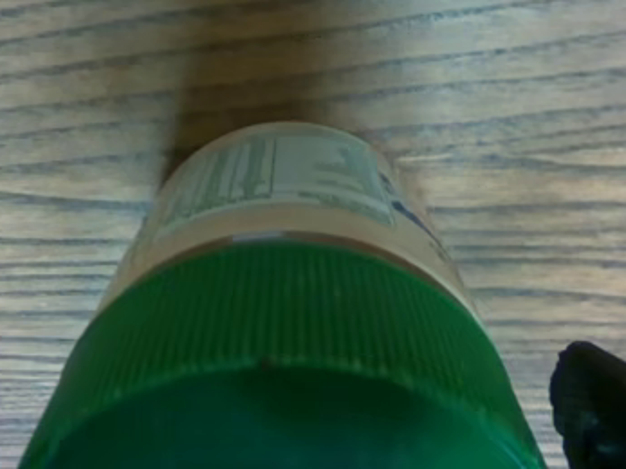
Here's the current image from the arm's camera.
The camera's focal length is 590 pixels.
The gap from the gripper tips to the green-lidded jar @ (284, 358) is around 0.035 m.
